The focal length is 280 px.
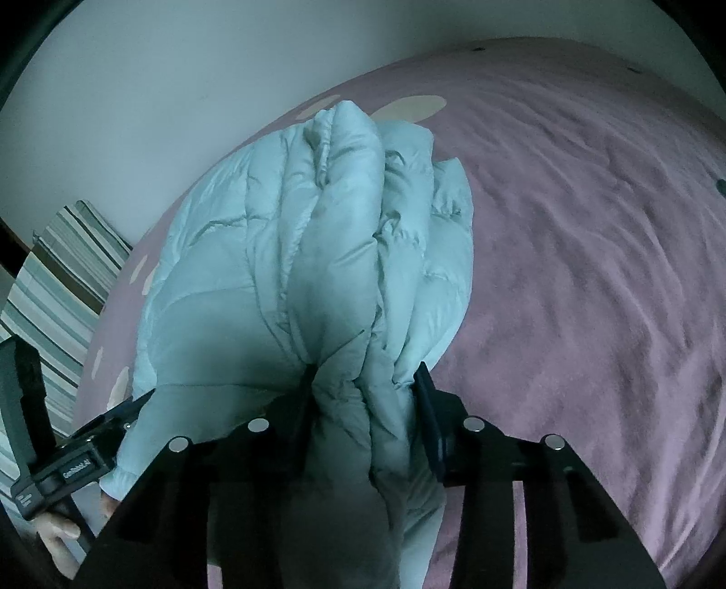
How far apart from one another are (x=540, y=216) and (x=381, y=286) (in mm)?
115

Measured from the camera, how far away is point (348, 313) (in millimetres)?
100

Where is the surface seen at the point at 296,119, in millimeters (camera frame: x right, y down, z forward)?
(-150, -396, 499)

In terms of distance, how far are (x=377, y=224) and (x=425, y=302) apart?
0.04 metres

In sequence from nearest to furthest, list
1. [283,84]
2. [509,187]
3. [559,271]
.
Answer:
[559,271], [509,187], [283,84]

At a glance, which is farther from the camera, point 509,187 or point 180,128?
point 180,128

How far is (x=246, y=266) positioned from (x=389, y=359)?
9.4cm

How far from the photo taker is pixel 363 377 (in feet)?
0.32

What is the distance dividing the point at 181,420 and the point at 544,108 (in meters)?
0.39

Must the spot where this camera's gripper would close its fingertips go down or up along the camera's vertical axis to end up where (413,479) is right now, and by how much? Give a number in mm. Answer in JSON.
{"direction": "down", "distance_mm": 28}

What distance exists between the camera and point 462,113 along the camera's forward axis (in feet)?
0.79

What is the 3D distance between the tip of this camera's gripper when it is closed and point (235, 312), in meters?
0.07

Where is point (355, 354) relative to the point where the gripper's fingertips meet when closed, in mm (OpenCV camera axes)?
(-4, -18, -33)

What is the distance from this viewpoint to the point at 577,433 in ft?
0.26

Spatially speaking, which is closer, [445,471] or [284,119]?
[445,471]

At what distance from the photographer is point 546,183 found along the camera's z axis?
5.83 inches

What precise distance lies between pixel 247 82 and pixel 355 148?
0.69 meters

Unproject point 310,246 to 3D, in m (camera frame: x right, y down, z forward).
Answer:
(-0.023, -0.024, 0.116)

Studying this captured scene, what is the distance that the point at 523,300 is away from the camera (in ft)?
0.40

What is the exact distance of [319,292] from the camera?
4.24 inches

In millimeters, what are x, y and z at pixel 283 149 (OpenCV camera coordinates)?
(-56, -104, 165)

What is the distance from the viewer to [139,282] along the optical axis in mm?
486

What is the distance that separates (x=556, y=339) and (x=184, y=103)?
0.91 metres

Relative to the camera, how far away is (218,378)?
4.55 inches

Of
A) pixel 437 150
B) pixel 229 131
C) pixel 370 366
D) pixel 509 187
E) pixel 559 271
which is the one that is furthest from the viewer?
pixel 229 131

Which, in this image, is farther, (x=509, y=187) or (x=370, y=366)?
(x=509, y=187)

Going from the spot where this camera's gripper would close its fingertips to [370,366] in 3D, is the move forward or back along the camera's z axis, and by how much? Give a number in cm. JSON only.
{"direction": "back", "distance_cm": 3.3}
